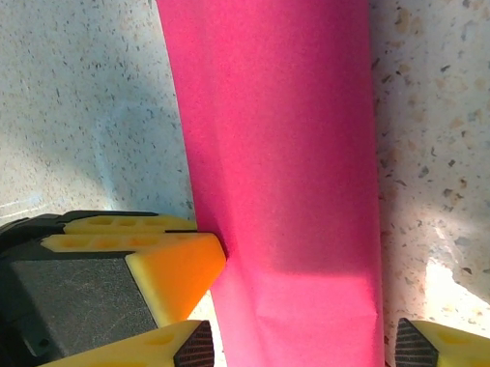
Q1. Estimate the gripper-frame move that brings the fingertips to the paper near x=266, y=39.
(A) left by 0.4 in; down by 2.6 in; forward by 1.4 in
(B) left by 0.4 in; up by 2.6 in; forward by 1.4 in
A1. B

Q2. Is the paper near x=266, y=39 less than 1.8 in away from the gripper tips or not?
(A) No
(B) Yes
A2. A

